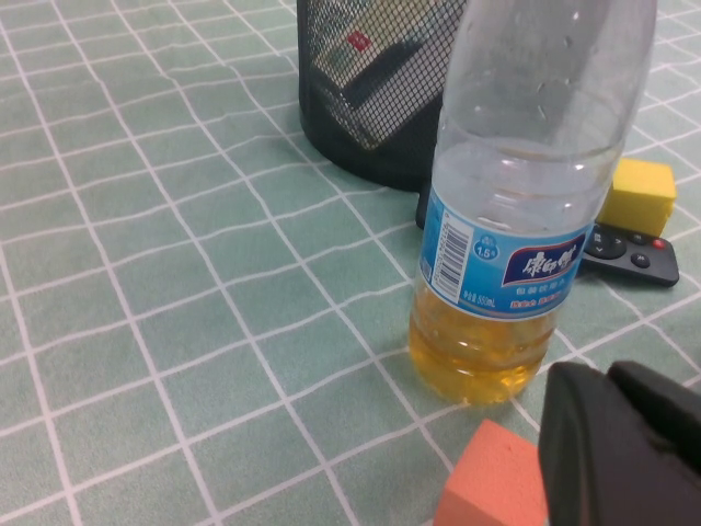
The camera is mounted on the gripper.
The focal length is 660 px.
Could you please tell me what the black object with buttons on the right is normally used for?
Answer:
It is normally used to control a device, such as a television, from a distance.
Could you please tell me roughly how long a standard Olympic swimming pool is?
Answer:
A standard Olympic swimming pool is 50 metres long.
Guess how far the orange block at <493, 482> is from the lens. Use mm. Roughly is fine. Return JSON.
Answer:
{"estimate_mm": 226}
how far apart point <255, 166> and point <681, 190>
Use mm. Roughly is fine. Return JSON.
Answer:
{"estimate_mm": 274}
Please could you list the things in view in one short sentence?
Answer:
There is a plastic bottle with some amber liquid, a black mesh holder, a black remote, a yellow block, an orange-red block, a green checked cloth and dark gripper fingers.
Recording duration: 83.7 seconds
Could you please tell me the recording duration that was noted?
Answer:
83.7 seconds
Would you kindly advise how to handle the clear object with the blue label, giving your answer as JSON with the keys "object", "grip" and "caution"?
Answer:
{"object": "plastic bottle", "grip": "hold it gently around the sides", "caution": "keep it upright and avoid squeezing, as there is liquid inside"}
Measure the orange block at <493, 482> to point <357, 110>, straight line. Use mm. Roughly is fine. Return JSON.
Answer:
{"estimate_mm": 244}
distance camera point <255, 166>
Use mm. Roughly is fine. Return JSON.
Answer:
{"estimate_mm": 417}
